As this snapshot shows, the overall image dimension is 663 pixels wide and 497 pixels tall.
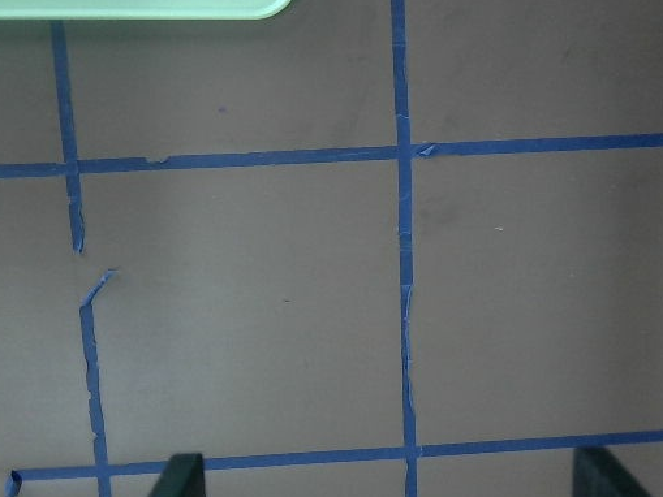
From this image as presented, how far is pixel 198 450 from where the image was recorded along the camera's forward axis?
1.617 feet

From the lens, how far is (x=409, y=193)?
1.515 feet

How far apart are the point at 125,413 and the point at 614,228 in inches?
16.29

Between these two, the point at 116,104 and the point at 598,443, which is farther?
the point at 598,443

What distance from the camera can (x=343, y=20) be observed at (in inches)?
17.21

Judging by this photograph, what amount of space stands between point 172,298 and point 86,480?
17.1 centimetres

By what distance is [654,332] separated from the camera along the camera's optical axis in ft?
1.60

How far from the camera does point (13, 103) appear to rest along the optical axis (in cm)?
44.0

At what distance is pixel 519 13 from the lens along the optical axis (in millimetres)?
441

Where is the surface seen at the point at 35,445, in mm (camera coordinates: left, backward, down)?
(237, -487, 158)

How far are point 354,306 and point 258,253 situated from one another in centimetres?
8.6

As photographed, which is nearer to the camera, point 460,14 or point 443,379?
point 460,14

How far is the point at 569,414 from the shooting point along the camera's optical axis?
1.638 ft

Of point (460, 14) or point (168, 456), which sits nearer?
point (460, 14)

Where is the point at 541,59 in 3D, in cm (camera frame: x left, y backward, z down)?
(-15.6, -44.7, -14.1)

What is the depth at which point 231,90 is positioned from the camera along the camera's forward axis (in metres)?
0.44

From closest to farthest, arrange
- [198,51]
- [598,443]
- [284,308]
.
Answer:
1. [198,51]
2. [284,308]
3. [598,443]

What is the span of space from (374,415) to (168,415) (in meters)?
0.17

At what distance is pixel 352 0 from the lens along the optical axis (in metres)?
0.43

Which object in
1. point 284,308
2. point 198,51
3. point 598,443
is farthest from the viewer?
point 598,443

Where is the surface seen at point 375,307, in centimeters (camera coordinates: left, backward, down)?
(-3.5, -47.7, 4.7)

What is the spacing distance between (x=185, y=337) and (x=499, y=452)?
0.28 m

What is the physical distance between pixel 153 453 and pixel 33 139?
261mm
